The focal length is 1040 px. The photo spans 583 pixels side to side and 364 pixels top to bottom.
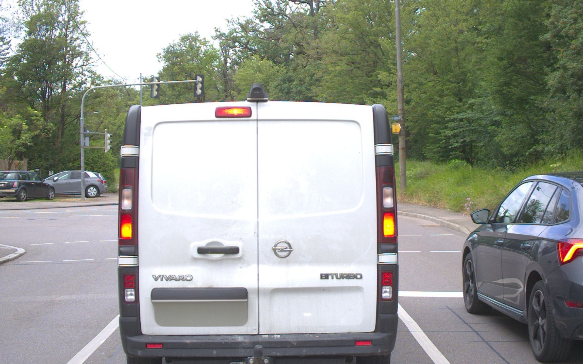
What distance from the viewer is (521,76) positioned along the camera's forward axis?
34343 millimetres

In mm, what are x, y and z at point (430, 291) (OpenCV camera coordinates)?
(1733, 1382, 12767)

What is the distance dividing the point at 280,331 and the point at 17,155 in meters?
54.2

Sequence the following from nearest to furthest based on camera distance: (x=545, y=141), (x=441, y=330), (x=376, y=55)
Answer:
1. (x=441, y=330)
2. (x=545, y=141)
3. (x=376, y=55)

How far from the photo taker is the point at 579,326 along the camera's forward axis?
7408 millimetres

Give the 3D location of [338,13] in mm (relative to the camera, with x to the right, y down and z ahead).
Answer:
(3710, -12540, 79726)

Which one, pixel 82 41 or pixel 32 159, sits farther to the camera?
pixel 82 41

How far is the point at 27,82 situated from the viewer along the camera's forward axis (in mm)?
67163

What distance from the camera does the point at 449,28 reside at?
142 feet

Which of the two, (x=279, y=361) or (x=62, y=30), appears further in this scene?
(x=62, y=30)

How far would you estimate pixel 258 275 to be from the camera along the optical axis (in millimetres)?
6556

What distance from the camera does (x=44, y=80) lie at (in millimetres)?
67063

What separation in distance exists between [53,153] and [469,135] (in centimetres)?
3485

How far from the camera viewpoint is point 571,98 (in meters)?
30.2

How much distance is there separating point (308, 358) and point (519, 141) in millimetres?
33239

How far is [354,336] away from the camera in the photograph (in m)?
6.58

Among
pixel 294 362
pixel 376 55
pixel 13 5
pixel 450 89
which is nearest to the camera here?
pixel 294 362

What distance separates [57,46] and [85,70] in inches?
119

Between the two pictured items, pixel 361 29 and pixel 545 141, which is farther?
pixel 361 29

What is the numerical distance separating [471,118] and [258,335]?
35.9 m

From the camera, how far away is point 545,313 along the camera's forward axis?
808 cm

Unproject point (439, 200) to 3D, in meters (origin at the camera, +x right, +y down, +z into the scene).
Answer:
(4.75, 0.69, 32.98)

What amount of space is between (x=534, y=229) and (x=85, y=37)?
6194 cm
